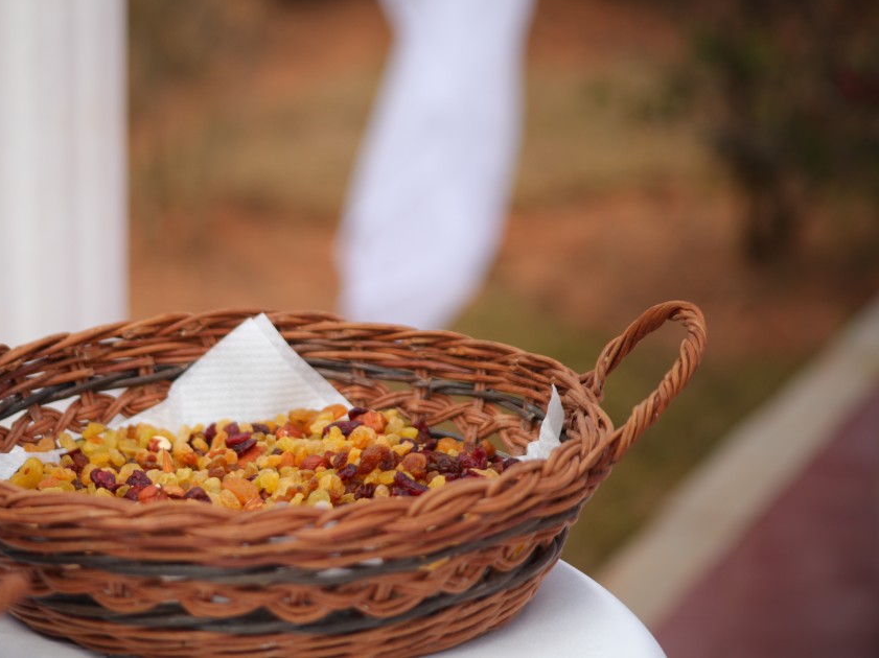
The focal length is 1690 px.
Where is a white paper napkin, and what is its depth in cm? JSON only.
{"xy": [193, 400], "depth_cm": 82.8}
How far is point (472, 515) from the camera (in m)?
0.632
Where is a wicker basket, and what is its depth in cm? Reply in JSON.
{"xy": [290, 545], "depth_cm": 60.4}
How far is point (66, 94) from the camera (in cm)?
111.8
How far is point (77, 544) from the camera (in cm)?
61.3
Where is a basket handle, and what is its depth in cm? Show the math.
Pixel: (669, 379)
Edge pixels: (611, 459), (689, 302)
Span in the image = sqrt((689 - 611)**2 + (459 - 302)**2) = 175 px
Real span ~ 7.3 cm
Distance from the camera = focal length * real span / span in the image = 1690 * 7.3 / 175 = 70.5 cm
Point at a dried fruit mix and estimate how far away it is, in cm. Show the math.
Pixel: (262, 462)
Edge pixels: (10, 478), (511, 462)
Span in the image = sqrt((511 - 10)**2 + (478 - 462)**2) = 501 px
Real span ~ 22.1 cm
Distance from the camera = focal length * real span / span in the image = 1690 * 22.1 / 501 = 74.5 cm
